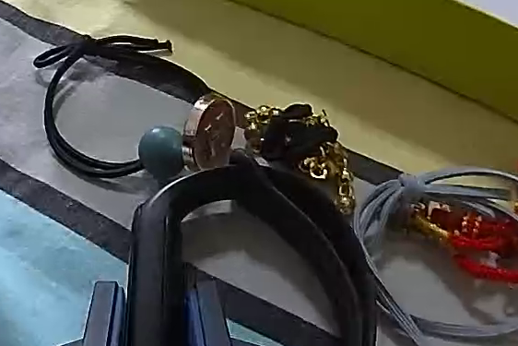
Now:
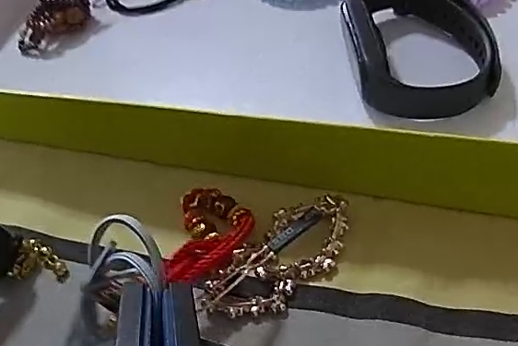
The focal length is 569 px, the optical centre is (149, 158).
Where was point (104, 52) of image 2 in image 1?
out of view
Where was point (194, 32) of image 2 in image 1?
out of view
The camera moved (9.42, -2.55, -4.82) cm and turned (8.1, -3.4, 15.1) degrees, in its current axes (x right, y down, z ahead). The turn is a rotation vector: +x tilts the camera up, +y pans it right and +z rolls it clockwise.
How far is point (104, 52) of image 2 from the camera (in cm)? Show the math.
In image 1: out of view, so can't triangulate
Depth by eye ≈ 25.6 cm
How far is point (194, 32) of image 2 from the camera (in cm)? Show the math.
In image 1: out of view, so can't triangulate
Depth by eye ≈ 24.3 cm
